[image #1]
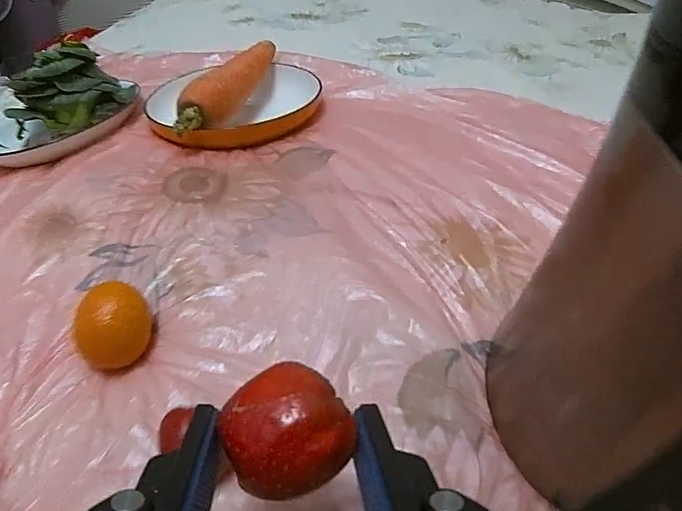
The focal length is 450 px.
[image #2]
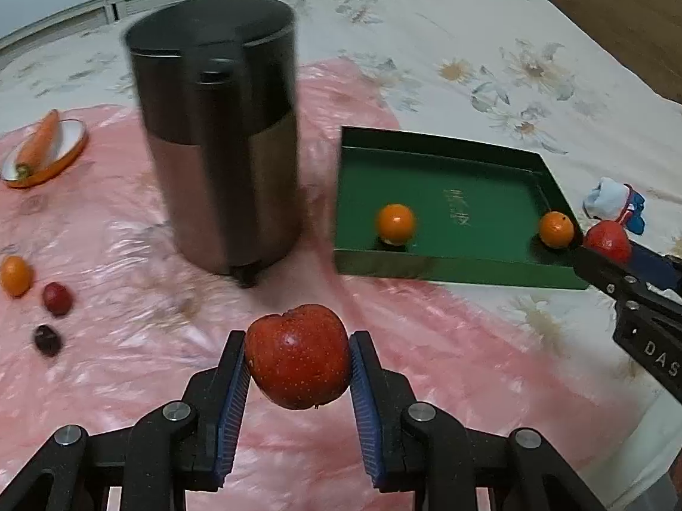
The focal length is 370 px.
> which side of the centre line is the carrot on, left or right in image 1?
Left
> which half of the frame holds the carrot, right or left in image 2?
Left
